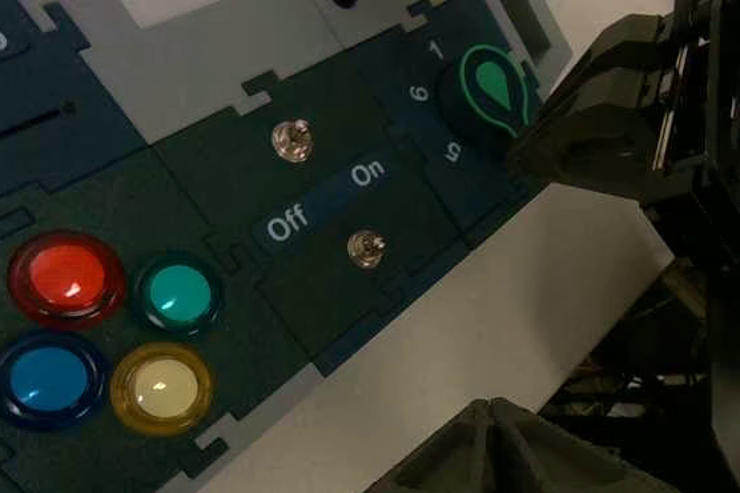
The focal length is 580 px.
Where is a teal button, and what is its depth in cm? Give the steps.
Pixel: (181, 292)
Edges: (180, 265), (180, 323)
Size in pixels = 323 − 265 = 58 px
Physical size ≈ 2.1 cm
Depth = focal length × physical size ÷ size in pixels = 580 × 2.1 ÷ 58 = 21.0 cm
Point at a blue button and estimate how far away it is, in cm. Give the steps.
Pixel: (48, 369)
Edges: (49, 347), (49, 411)
Size in pixels = 411 − 347 = 64 px
Physical size ≈ 2.0 cm
Depth = focal length × physical size ÷ size in pixels = 580 × 2.0 ÷ 64 = 18.1 cm
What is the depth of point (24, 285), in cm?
18.1
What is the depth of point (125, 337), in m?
0.201
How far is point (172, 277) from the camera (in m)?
0.203
